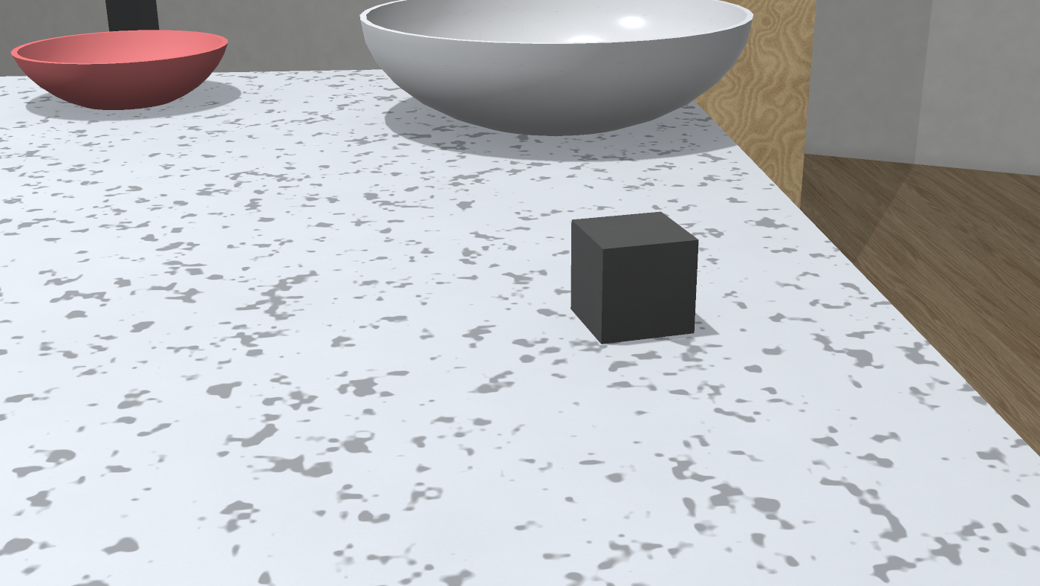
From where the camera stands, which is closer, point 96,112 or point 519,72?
point 519,72

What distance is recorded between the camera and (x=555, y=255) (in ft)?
1.33

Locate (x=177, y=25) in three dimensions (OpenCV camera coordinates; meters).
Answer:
(-1.386, -1.079, 4.897)

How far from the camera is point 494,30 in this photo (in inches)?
26.29

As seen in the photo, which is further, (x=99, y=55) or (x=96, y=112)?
(x=99, y=55)

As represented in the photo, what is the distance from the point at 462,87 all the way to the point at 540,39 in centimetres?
16.1

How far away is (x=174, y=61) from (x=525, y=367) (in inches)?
14.10

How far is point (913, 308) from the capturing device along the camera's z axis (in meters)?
2.71

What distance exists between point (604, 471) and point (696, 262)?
0.286 ft

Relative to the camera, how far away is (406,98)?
64.9 cm

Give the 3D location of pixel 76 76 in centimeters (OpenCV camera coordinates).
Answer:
(-21.7, -10.6, 59.4)

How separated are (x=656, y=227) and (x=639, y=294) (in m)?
0.02

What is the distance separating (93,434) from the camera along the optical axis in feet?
0.94

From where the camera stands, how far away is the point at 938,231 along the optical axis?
3227 millimetres

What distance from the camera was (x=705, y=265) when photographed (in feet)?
1.30

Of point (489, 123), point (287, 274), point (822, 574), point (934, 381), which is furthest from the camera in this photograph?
point (489, 123)

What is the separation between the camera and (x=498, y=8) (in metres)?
0.67

